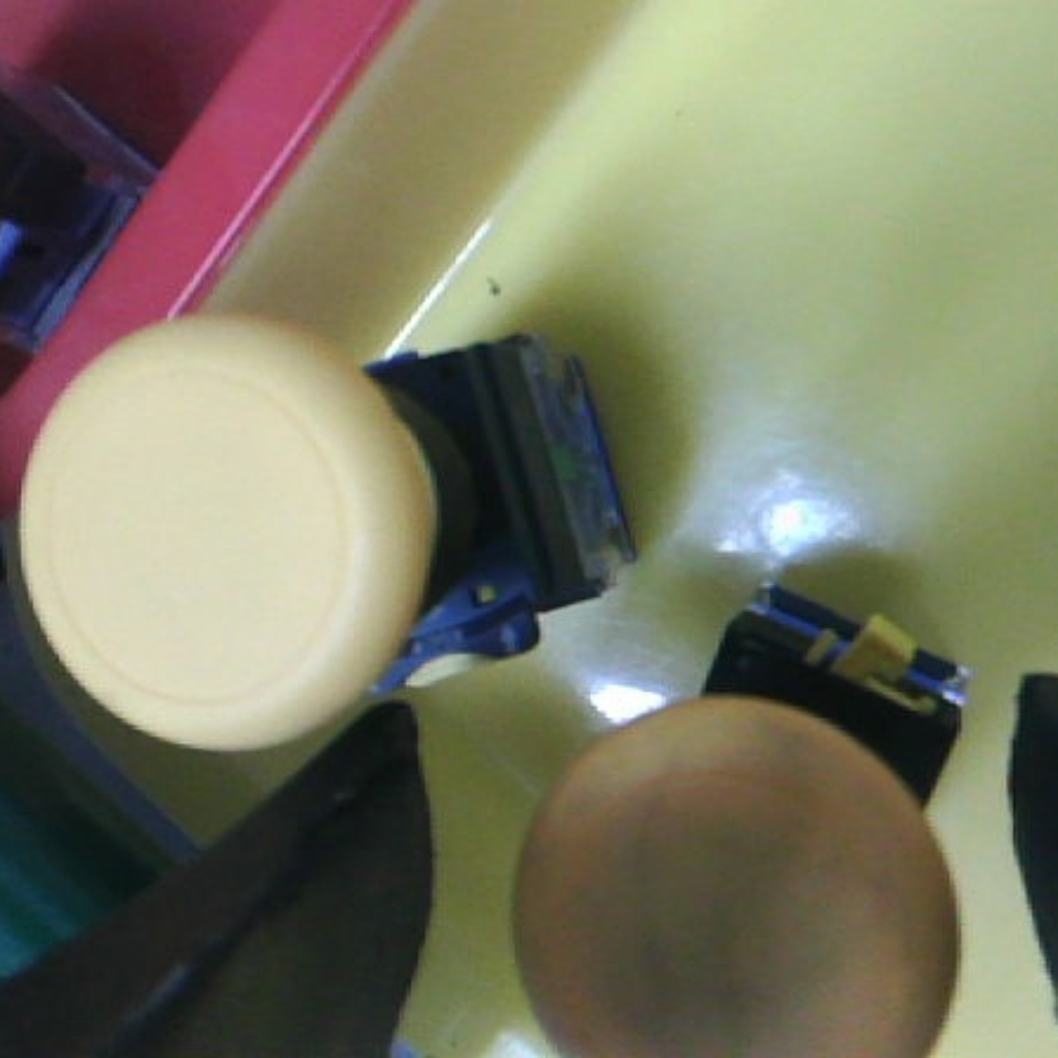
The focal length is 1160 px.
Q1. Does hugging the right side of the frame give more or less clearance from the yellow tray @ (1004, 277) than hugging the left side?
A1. Less

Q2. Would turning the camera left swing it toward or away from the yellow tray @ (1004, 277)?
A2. Away from

